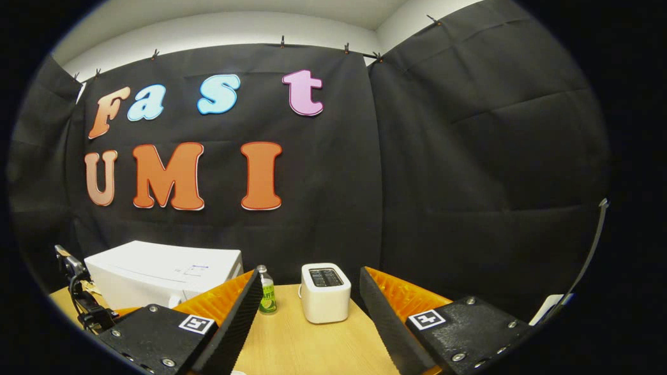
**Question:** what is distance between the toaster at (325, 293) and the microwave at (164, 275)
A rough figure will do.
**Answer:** 409mm

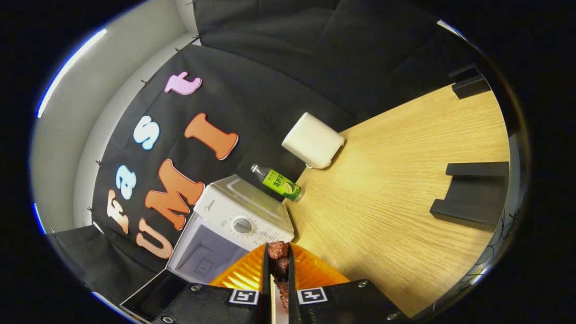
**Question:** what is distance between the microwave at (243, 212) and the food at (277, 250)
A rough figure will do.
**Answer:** 247mm

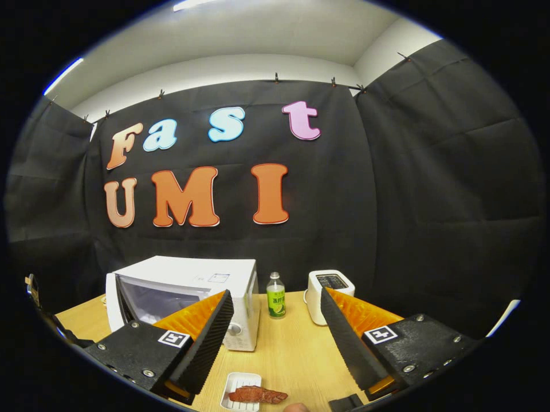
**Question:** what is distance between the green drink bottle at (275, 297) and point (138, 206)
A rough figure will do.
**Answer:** 858mm

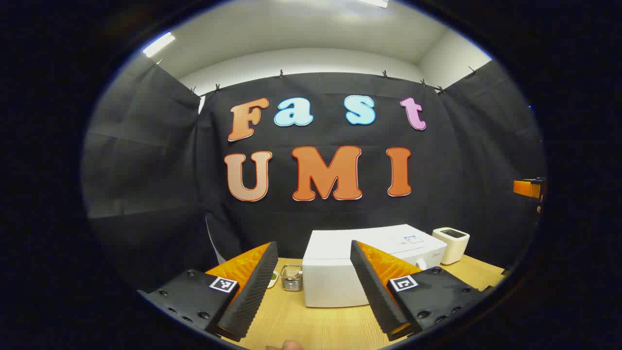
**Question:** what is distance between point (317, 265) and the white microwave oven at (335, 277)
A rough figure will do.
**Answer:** 62mm

